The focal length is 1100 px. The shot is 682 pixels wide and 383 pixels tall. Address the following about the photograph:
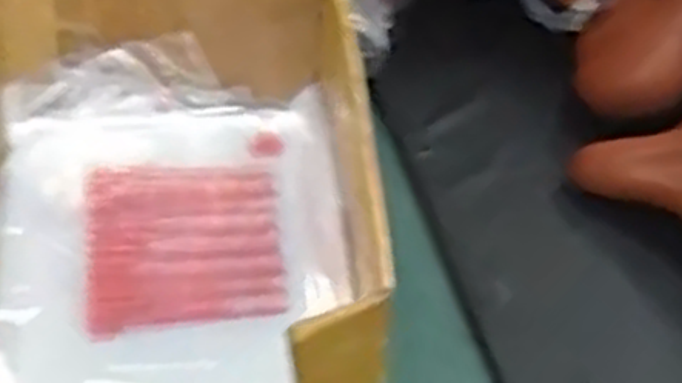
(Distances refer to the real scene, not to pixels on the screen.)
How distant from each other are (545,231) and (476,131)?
0.126 metres

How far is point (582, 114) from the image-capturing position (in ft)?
3.608

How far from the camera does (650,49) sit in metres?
1.105

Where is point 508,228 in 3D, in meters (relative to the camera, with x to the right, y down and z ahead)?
(0.155, 0.034, 1.013)

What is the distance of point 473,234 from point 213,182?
0.794 feet

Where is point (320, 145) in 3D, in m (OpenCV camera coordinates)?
(-0.018, -0.043, 1.035)

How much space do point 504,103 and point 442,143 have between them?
7.9 centimetres

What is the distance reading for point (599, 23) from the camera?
3.762ft

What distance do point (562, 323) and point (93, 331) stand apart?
0.386m

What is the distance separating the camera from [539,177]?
1.050 metres

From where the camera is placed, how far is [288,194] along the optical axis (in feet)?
3.332

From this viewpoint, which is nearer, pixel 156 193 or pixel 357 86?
pixel 357 86

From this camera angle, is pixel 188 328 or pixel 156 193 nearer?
pixel 188 328

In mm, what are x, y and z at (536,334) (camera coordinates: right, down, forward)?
(167, 122, 930)

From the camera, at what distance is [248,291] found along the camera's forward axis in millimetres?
927

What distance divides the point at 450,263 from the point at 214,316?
217 mm

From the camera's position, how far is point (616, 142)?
101.1cm

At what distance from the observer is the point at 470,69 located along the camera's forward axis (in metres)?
1.099

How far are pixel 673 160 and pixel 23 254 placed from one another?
0.562 m

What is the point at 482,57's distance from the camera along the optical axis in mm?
1107
